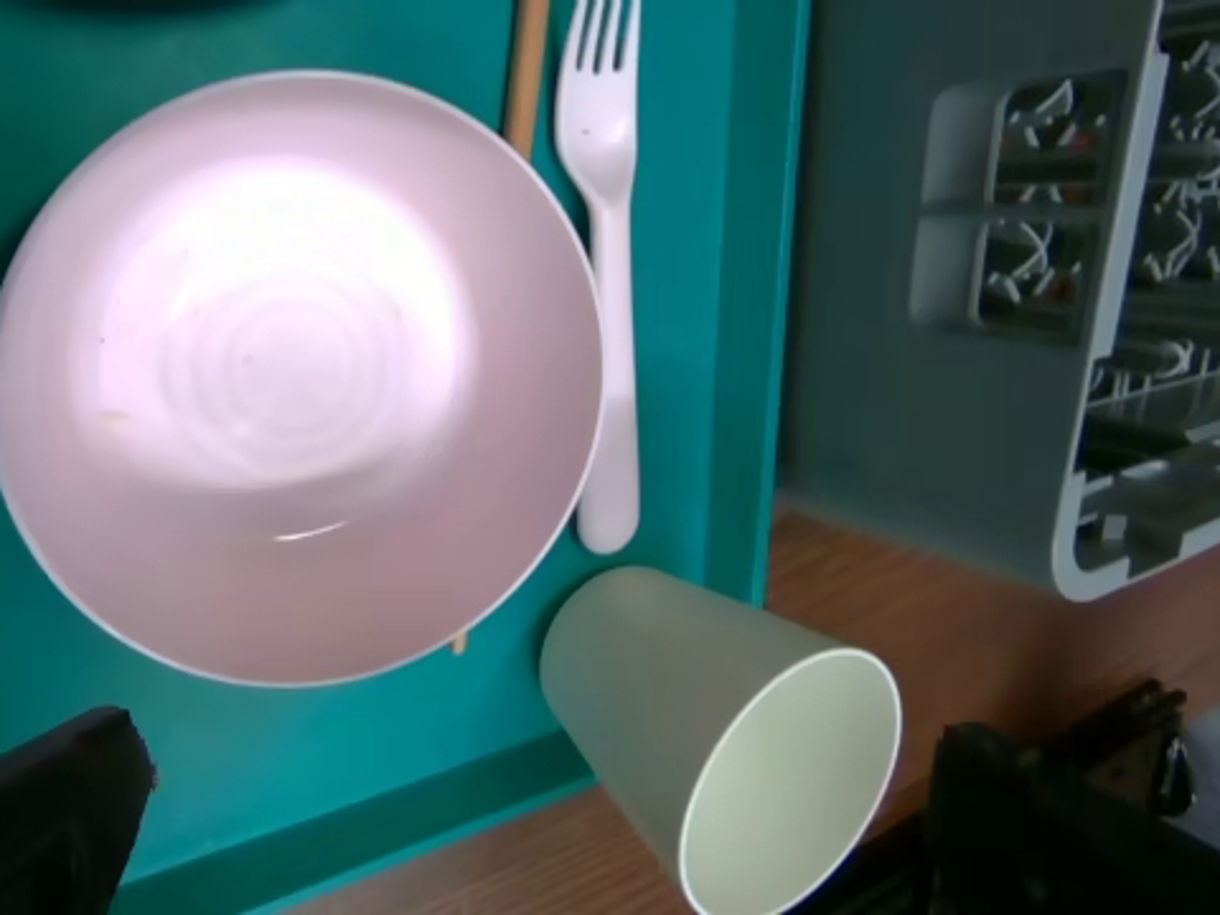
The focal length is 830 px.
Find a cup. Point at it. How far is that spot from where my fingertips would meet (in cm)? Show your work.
Where the fingertips would meet: at (530, 752), depth ~ 9.5 cm
Cup: at (730, 715), depth ~ 18.7 cm
Forward = object depth - fingertip depth = 18.7 - 9.5 = 9.2 cm
Right of the fingertips ~ 4.5 cm
Down from the fingertips ~ 2.4 cm
Straight-line distance = sqrt(forward**2 + right**2 + down**2) = sqrt(9.2**2 + 4.5**2 + 2.4**2) = 10.5 cm
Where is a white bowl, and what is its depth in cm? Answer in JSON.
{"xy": [296, 372], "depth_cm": 19.6}
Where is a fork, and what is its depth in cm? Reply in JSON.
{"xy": [596, 130], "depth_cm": 21.5}
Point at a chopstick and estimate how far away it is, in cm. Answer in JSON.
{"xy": [522, 102], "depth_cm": 20.5}
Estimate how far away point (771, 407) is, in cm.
26.3
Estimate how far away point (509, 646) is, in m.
0.254
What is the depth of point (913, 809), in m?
0.410
